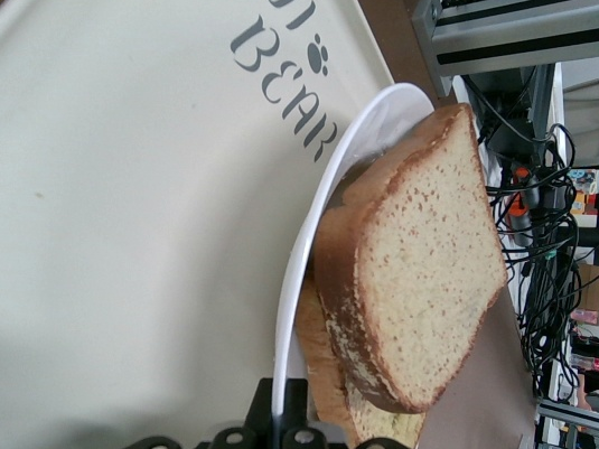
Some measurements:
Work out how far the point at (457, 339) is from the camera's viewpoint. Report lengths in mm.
206 millimetres
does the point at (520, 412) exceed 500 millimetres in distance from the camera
yep
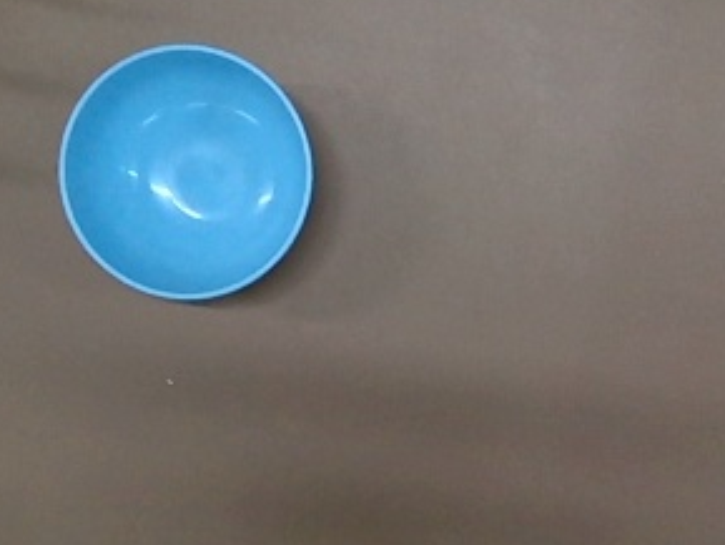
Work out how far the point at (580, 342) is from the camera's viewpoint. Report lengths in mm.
562 millimetres
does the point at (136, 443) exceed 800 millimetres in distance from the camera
nope
